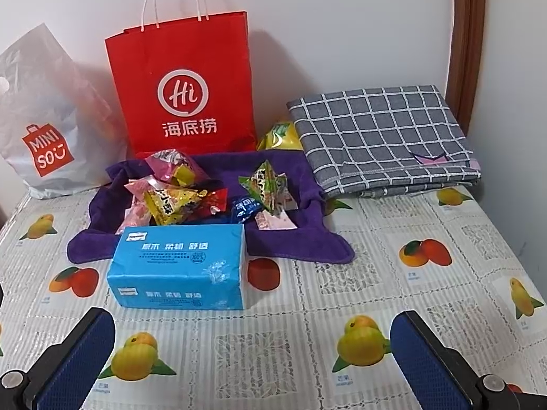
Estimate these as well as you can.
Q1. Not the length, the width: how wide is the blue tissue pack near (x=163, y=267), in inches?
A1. About 3.9 inches across.

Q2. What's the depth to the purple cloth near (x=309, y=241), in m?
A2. Maybe 0.399 meters.

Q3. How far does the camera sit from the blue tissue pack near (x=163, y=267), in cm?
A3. That's 33.6 centimeters.

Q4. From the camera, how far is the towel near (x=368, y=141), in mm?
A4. Approximately 549 millimeters.

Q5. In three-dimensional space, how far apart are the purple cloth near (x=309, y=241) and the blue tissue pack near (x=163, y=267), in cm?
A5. 17.9 centimeters

